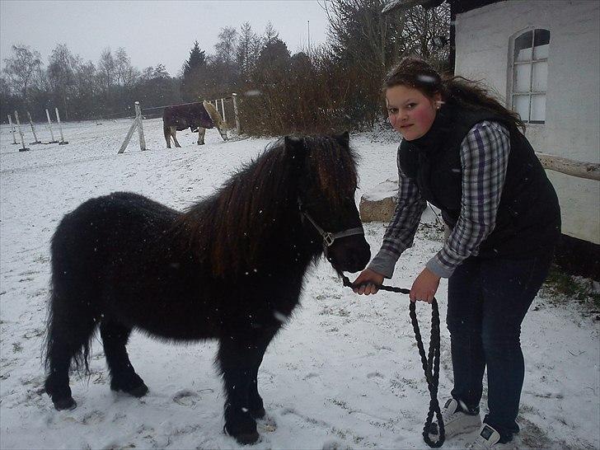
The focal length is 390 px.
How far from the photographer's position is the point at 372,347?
3422 millimetres

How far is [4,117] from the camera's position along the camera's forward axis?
1617 inches

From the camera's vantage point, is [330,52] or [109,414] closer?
[109,414]

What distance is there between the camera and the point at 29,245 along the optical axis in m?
6.49

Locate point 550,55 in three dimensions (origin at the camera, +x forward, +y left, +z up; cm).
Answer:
(478, -311, 210)

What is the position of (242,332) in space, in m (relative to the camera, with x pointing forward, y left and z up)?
(2.27, 0.34, -0.63)

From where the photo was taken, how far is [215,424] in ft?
8.60

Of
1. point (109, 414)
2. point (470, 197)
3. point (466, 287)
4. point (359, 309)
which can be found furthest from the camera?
point (359, 309)

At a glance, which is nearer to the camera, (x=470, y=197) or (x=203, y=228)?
(x=470, y=197)

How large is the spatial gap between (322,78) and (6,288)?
450 inches

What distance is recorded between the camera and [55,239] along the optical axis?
2.69m

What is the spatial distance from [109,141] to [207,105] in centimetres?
871

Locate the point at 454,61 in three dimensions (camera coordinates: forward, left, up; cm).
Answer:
(698, -280, 296)

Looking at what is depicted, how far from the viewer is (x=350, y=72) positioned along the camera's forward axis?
13.8 metres

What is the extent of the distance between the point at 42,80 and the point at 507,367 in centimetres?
6040

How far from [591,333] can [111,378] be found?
4.08 metres

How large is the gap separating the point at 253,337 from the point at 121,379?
1.32 meters

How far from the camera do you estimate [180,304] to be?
2.33 meters

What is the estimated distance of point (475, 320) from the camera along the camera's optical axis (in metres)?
2.24

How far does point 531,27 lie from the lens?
507 centimetres

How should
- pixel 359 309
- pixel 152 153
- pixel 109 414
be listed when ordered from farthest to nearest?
pixel 152 153 > pixel 359 309 > pixel 109 414

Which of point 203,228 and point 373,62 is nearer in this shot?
point 203,228

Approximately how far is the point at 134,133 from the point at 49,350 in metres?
25.0
